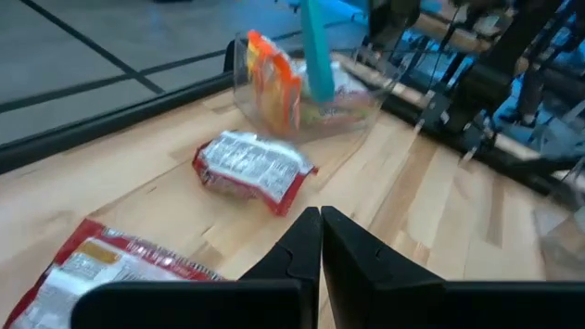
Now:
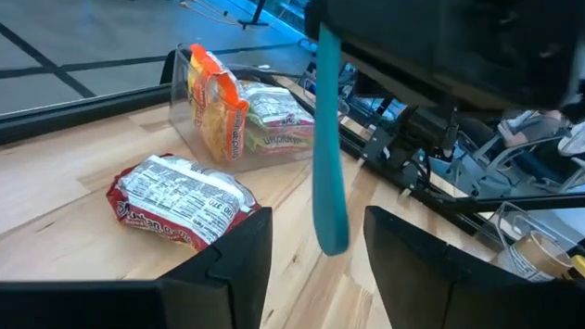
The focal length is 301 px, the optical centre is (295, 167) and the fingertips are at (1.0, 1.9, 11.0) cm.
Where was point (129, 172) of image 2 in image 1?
[207, 145]
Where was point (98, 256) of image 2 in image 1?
[191, 211]
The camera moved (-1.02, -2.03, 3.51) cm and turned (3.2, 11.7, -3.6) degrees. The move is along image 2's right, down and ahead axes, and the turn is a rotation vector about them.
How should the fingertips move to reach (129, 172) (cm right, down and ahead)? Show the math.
Match in image 1: (207, 145)
Lens distortion: small
Without the rotation = (207, 145) rotated by (-3.2, -11.7, 3.6) degrees = (137, 153)
Shift in y = 153 - 172 = -19 px
Pixels from centre = 153 - 167 = -14 px
Depth = (focal length × move down - pixels from centre × move ahead) / shift = (301 × (-2.03) - (-14) × 3.51) / (-19) = (-611.03 - (-49.14)) / (-19) = -561.89 / (-19) = 29.6 cm
Right of the camera ≈ -16.5 cm
Down from the camera ≈ 0.5 cm
Offset = (right, down, depth) - fingertips = (-16.5, 0.5, 29.6) - (1.0, 1.9, 11.0) = (-17.5, -1.4, 18.6) cm
Between the fingers? no
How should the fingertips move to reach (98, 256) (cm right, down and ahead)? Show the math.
Match in image 1: (191, 211)
Lens distortion: small
Without the rotation = (191, 211) rotated by (-3.2, -11.7, 3.6) degrees = (111, 224)
Shift in y = 224 - 256 = -32 px
Pixels from centre = 224 - 167 = 57 px
Depth = (focal length × move down - pixels from centre × move ahead) / shift = (301 × (-2.03) - 57 × 3.51) / (-32) = (-611.03 - 200.07) / (-32) = -811.1 / (-32) = 25.3 cm
Right of the camera ≈ -16.8 cm
Down from the camera ≈ 7.5 cm
Offset = (right, down, depth) - fingertips = (-16.8, 7.5, 25.3) - (1.0, 1.9, 11.0) = (-17.8, 5.6, 14.3) cm
Between the fingers? no
